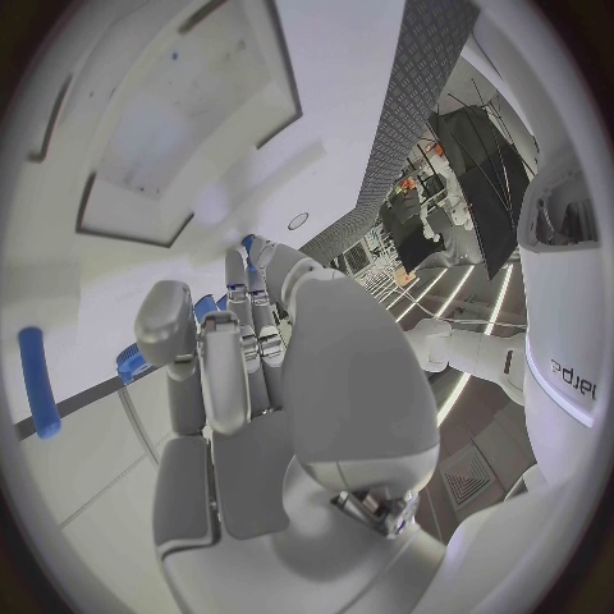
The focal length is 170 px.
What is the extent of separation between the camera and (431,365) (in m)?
0.374

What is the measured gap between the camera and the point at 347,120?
7.0 cm

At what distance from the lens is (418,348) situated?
1.222ft

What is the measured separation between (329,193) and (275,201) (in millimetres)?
57

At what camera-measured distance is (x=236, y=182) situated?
0.071 m

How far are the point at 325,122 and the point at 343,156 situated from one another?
4.0cm

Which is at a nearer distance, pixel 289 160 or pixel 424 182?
pixel 289 160

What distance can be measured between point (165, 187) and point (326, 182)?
11.0 cm

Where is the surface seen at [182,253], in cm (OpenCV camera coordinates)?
(-7.4, -2.6, 8.9)

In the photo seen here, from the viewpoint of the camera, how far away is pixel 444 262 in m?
2.813

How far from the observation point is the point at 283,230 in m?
0.154

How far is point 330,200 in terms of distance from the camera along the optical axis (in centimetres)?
15.1

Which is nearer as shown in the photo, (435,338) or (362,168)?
(362,168)

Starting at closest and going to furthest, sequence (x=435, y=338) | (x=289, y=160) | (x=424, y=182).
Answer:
(x=289, y=160) < (x=435, y=338) < (x=424, y=182)

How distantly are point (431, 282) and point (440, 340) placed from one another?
12.176ft

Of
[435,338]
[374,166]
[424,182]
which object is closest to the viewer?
[374,166]

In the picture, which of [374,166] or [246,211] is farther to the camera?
[374,166]

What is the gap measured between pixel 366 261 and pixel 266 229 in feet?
8.414

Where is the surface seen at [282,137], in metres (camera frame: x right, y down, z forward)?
(-0.009, -0.060, 0.063)

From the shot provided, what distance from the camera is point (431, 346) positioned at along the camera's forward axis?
36.4 centimetres

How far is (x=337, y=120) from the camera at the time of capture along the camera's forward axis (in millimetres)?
67

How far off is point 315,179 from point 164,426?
3.791 ft

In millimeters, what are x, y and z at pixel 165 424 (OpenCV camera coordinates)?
(-767, 535, 700)
